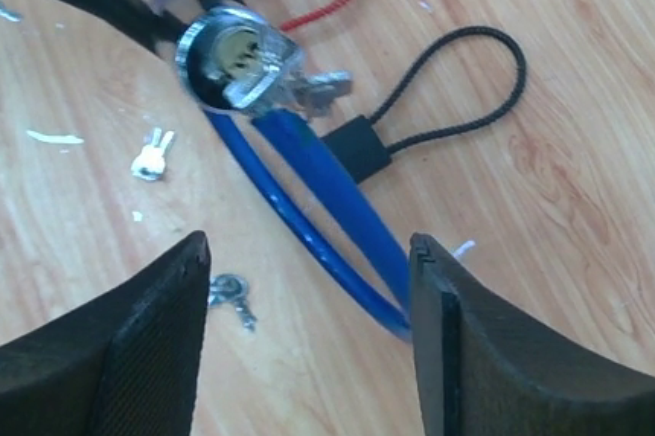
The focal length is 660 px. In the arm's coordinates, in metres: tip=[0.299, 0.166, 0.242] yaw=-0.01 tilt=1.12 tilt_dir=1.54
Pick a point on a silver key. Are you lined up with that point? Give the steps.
Silver key: pixel (229, 288)
Going straight down, the gripper lands at: (316, 302)
Error right in the image ~ -0.050 m
Error up in the image ~ 0.007 m
Image right, in the arm's axes = (cos(yaw), sin(yaw)) = (cos(-0.01), sin(-0.01)) = (1.000, -0.010)
Image up, in the arm's axes = (-sin(yaw), cos(yaw)) = (0.010, 1.000)
Move = error right * image right + error up * image up = -0.050 * (1.000, -0.010) + 0.007 * (0.010, 1.000) = (-0.050, 0.007) m
Goal = tip + move = (0.299, 0.166) + (-0.050, 0.007) = (0.249, 0.173) m
Distance to move = sqrt((-0.050)**2 + 0.007**2) = 0.050 m
Lined up (within 0.02 m)? 0.050 >= 0.02, so no
